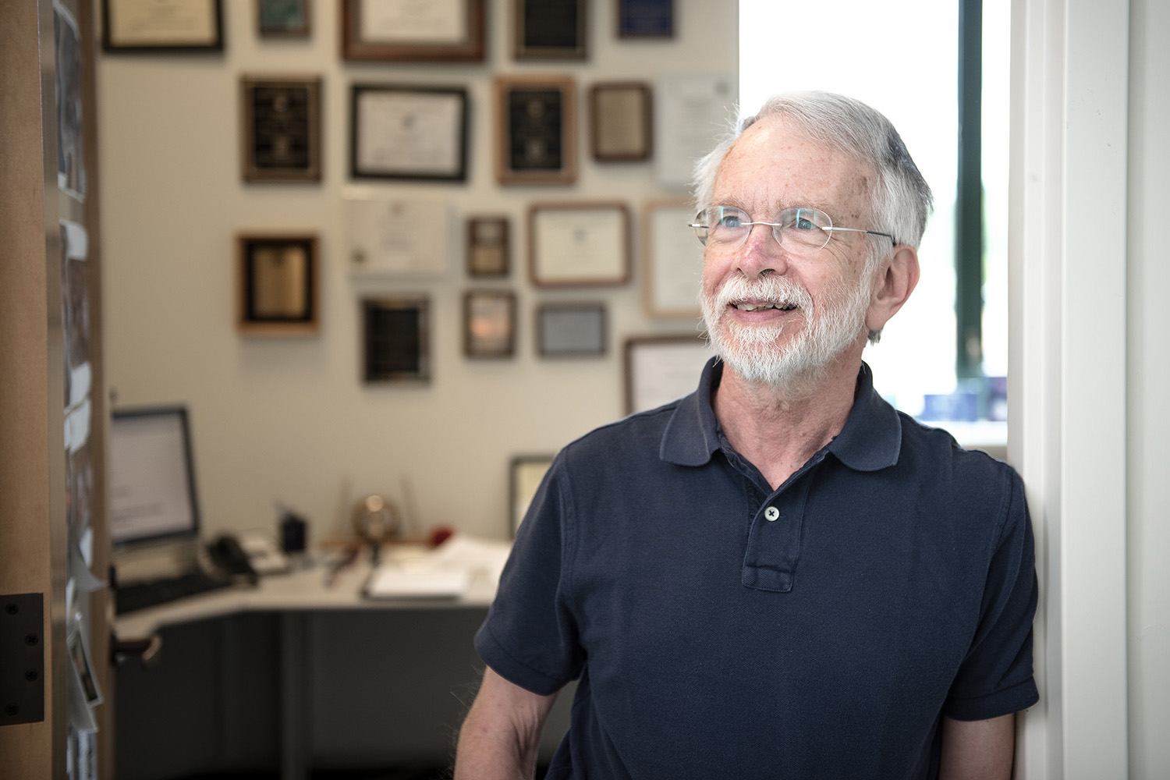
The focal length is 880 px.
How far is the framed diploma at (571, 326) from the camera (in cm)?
296.3
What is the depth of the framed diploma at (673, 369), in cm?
296.7
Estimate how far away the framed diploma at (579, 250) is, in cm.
293.8
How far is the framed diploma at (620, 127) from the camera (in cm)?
290.4
